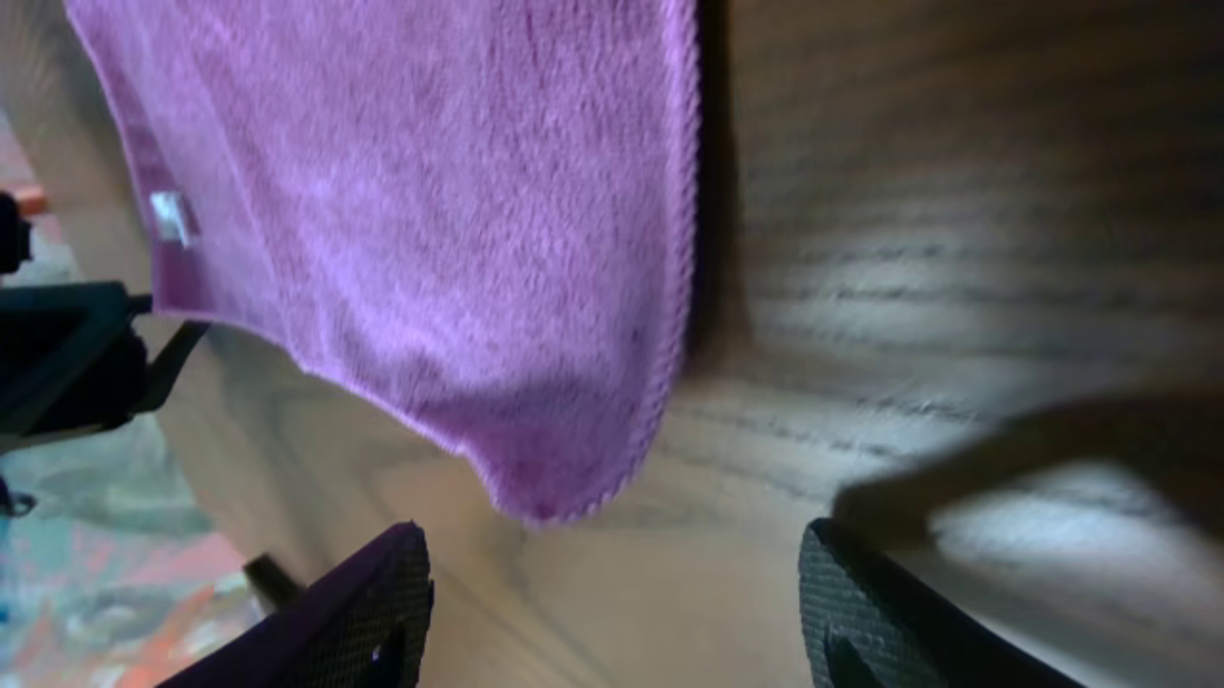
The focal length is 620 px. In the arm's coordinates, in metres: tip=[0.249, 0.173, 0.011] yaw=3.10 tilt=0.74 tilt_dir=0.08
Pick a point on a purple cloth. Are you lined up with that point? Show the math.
Purple cloth: pixel (423, 153)
Where the gripper would land, going straight down: (699, 486)
Error right in the image ≈ -0.070 m
Error up in the image ≈ 0.049 m
Image right, in the arm's axes = (cos(yaw), sin(yaw)) = (cos(3.10), sin(3.10)) = (-0.999, 0.042)
Image up, in the arm's axes = (-sin(yaw), cos(yaw)) = (-0.042, -0.999)
Move = error right · image right + error up · image up = -0.070 · (-0.999, 0.042) + 0.049 · (-0.042, -0.999) = (0.068, -0.052) m
New position = tip + move = (0.249, 0.173) + (0.068, -0.052) = (0.317, 0.121) m
Distance to move = √(0.068² + (-0.052)²) = 0.086 m
Lined up (within 0.02 m)? 0.086 ≥ 0.02, so no
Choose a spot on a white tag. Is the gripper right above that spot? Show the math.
White tag: pixel (167, 201)
Where the gripper would land, going straight down: (699, 486)
Error right in the image ≈ -0.266 m
Error up in the image ≈ 0.001 m
Image right, in the arm's axes = (cos(yaw), sin(yaw)) = (cos(3.10), sin(3.10)) = (-0.999, 0.042)
Image up, in the arm's axes = (-sin(yaw), cos(yaw)) = (-0.042, -0.999)
Move = error right · image right + error up · image up = -0.266 · (-0.999, 0.042) + 0.001 · (-0.042, -0.999) = (0.266, -0.012) m
New position = tip + move = (0.249, 0.173) + (0.266, -0.012) = (0.515, 0.161) m
Distance to move = √(0.266² + (-0.012)²) = 0.266 m
Lined up (within 0.02 m)? 0.266 ≥ 0.02, so no
